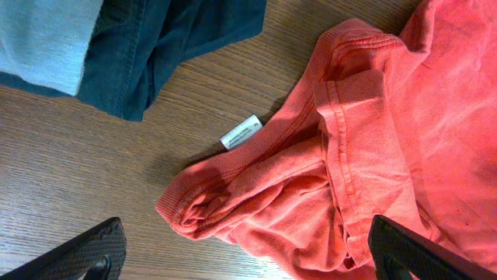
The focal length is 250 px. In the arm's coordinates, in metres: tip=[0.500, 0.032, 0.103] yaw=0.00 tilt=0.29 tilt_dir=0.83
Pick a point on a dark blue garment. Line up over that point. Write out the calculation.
Dark blue garment: at (152, 33)
Spot straight below the gripper: (222, 151)
Offset right in the image ≈ -0.040 m
Offset up in the image ≈ 0.078 m
Image right, in the arm's axes = (cos(yaw), sin(yaw)) = (cos(0.00), sin(0.00)) = (1.000, 0.000)
Image up, in the arm's axes = (-sin(yaw), cos(yaw)) = (0.000, 1.000)
Move = offset right × image right + offset up × image up = -0.040 × (1.000, 0.000) + 0.078 × (0.000, 1.000) = (-0.040, 0.078) m
Target = tip + move = (0.500, 0.032) + (-0.040, 0.078) = (0.460, 0.110) m
Length of the move = √((-0.040)² + 0.078²) = 0.088 m
Already lined up (within 0.02 m)? 0.088 ≥ 0.02, so no
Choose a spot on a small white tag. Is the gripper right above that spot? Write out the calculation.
Small white tag: at (245, 129)
Spot straight below the gripper: (222, 151)
Offset right in the image ≈ 0.019 m
Offset up in the image ≈ 0.016 m
Image right, in the arm's axes = (cos(yaw), sin(yaw)) = (cos(0.00), sin(0.00)) = (1.000, 0.000)
Image up, in the arm's axes = (-sin(yaw), cos(yaw)) = (0.000, 1.000)
Move = offset right × image right + offset up × image up = 0.019 × (1.000, 0.000) + 0.016 × (0.000, 1.000) = (0.019, 0.016) m
Target = tip + move = (0.500, 0.032) + (0.019, 0.016) = (0.519, 0.048) m
Length of the move = √(0.019² + 0.016²) = 0.025 m
Lined up (within 0.02 m)? 0.025 ≥ 0.02, so no
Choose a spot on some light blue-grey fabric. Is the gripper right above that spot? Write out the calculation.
Light blue-grey fabric: at (47, 26)
Spot straight below the gripper: (222, 151)
Offset right in the image ≈ -0.074 m
Offset up in the image ≈ 0.074 m
Image right, in the arm's axes = (cos(yaw), sin(yaw)) = (cos(0.00), sin(0.00)) = (1.000, 0.000)
Image up, in the arm's axes = (-sin(yaw), cos(yaw)) = (0.000, 1.000)
Move = offset right × image right + offset up × image up = -0.074 × (1.000, 0.000) + 0.074 × (0.000, 1.000) = (-0.074, 0.074) m
Target = tip + move = (0.500, 0.032) + (-0.074, 0.074) = (0.426, 0.106) m
Length of the move = √((-0.074)² + 0.074²) = 0.105 m
Lined up (within 0.02 m)? 0.105 ≥ 0.02, so no
